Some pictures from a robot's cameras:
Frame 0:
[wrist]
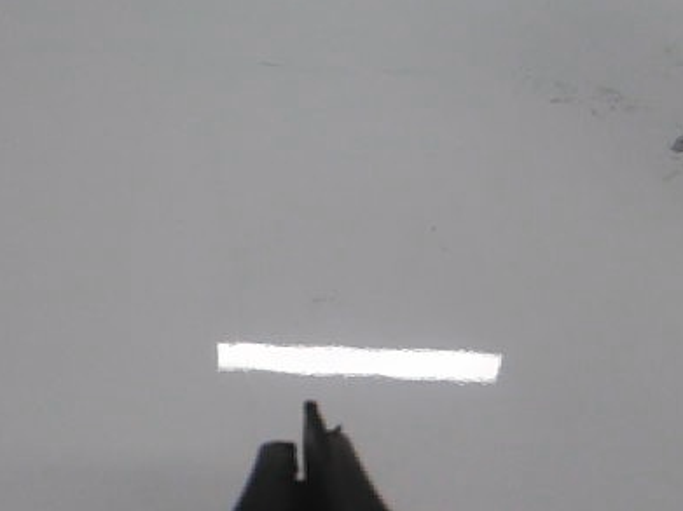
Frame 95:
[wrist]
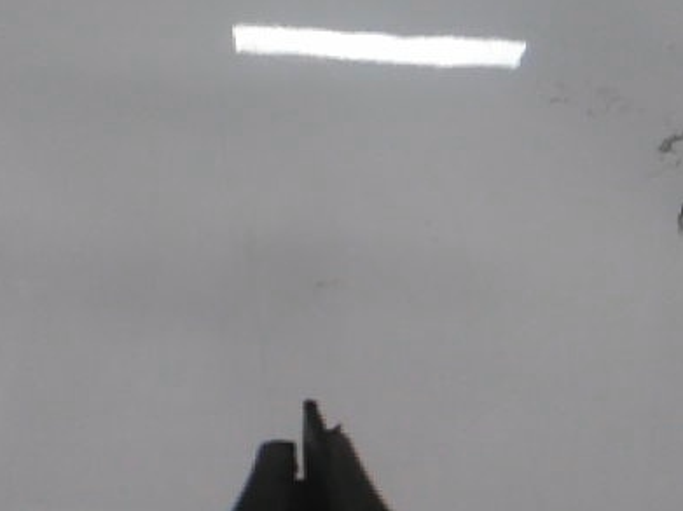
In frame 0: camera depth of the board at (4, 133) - 13.5 inches
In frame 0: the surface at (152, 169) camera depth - 13.6 inches
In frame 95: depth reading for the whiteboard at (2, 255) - 14.8 inches
